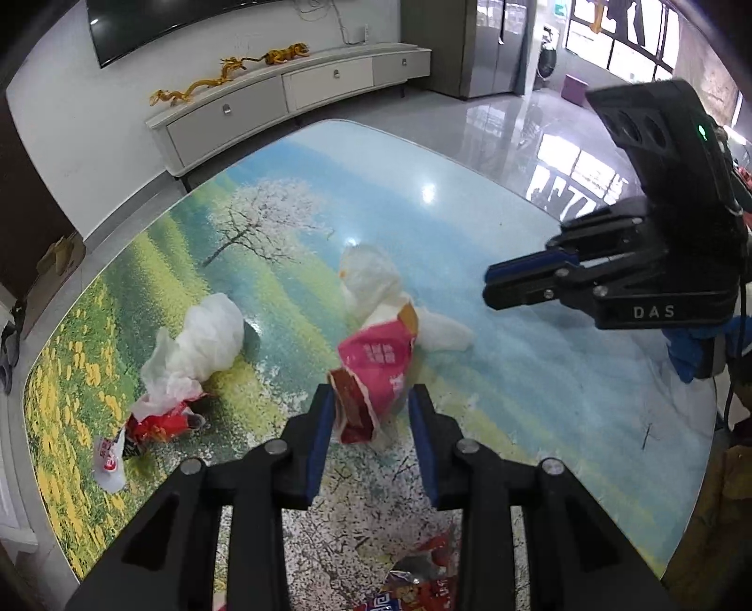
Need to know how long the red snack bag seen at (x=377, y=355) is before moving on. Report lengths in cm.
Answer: 6 cm
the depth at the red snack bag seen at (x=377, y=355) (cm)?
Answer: 13 cm
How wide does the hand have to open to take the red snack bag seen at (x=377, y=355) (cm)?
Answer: 3 cm
